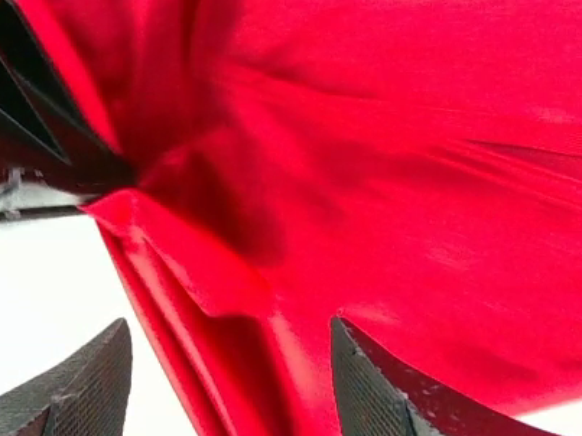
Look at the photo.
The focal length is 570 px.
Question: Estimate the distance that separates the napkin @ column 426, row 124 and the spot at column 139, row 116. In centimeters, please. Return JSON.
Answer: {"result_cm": 9.9}

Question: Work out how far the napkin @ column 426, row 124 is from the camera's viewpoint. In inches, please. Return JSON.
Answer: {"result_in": 6.7}

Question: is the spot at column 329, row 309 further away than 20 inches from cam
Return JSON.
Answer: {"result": false}

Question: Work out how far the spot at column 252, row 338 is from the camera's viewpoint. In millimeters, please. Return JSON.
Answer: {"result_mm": 197}

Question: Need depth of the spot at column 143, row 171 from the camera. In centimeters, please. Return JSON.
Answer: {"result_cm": 20.3}

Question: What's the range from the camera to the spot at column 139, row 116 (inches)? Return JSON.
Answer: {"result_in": 7.9}

